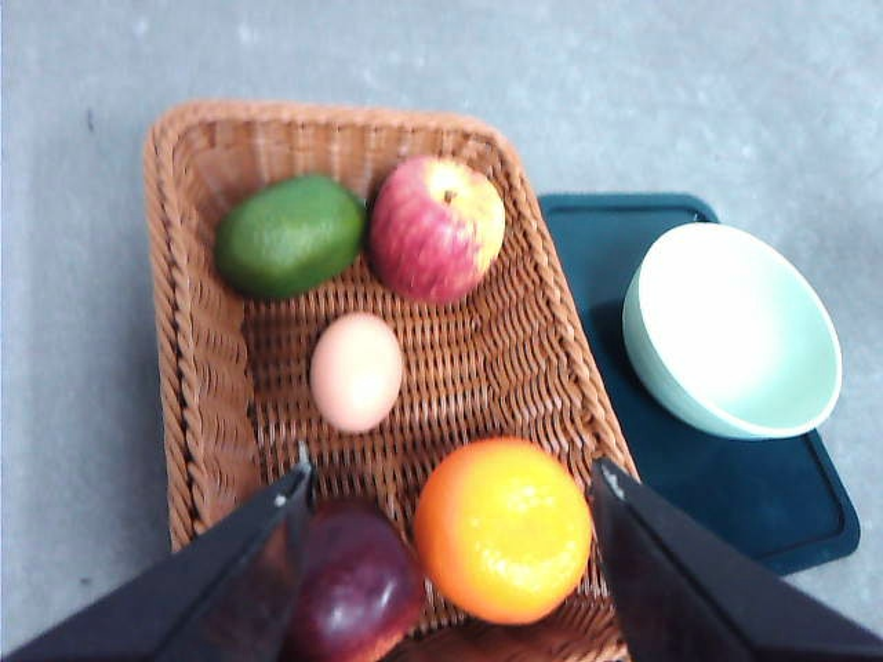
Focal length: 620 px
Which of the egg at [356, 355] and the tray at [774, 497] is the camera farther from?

tray

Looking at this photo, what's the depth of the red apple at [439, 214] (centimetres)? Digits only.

30.8

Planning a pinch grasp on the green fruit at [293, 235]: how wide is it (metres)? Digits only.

0.051

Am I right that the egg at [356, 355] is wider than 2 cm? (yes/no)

Yes

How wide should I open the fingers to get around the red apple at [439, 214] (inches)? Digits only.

2.7

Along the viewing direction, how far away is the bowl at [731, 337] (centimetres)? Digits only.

42.7

